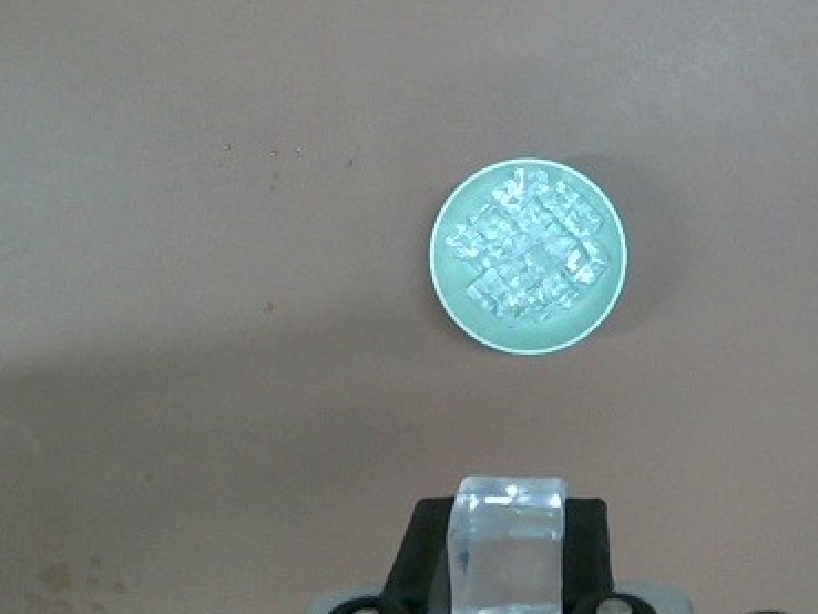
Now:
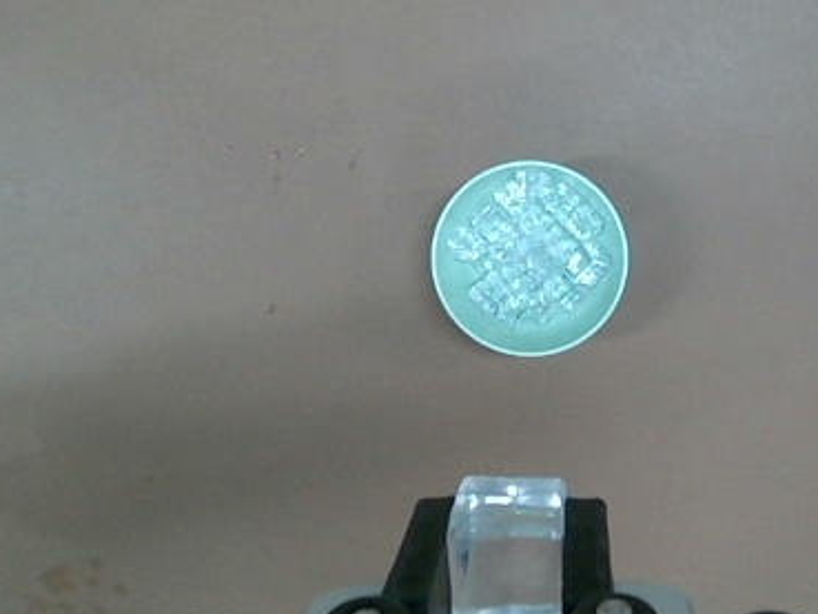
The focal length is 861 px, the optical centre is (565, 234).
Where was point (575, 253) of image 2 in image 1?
[573, 251]
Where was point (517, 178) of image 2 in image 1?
[516, 176]
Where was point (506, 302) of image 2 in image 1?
[505, 300]
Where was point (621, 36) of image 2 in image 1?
[620, 34]
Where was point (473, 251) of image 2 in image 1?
[471, 249]
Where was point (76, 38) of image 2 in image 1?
[74, 36]
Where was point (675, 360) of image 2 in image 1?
[673, 357]
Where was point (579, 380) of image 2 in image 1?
[578, 377]
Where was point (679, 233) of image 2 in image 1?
[678, 231]
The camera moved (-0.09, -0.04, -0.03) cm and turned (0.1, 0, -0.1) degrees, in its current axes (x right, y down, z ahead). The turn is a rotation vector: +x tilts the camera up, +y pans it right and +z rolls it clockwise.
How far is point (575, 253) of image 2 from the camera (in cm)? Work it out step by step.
Match in image 1: (573, 251)
Lens distortion: small
With the camera's turn undone = (573, 251) rotated by (-0.1, 0, 0.1) degrees = (573, 253)
Parallax in x = 573 - 575 = -2 px, too small to triangulate
Depth by eye: about 60.7 cm
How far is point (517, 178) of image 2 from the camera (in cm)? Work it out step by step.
Match in image 1: (516, 176)
Lens distortion: small
With the camera's turn undone = (516, 176) rotated by (-0.1, 0, 0.1) degrees = (516, 177)
Parallax in x = 516 - 517 = -1 px, too small to triangulate
Depth by eye: about 59.7 cm
